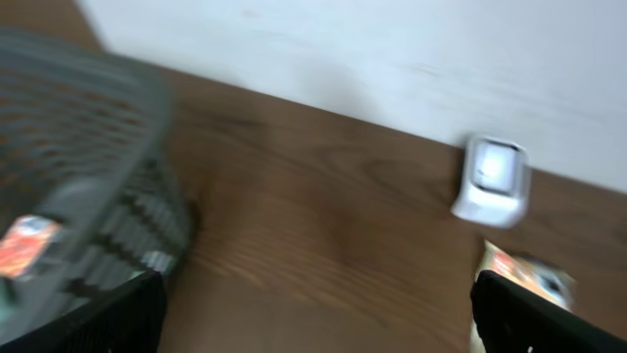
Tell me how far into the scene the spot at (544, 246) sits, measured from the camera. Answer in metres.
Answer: 0.517 metres.
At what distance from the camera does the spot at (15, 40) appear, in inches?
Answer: Depth: 11.5 inches.
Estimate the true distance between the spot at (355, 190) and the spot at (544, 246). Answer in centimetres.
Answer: About 32.2 centimetres, straight-line.
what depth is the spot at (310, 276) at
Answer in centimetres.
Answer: Roughly 47.3 centimetres from the viewpoint.
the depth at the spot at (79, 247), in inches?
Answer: The depth is 8.6 inches.
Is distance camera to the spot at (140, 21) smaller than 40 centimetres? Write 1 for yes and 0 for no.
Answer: 0
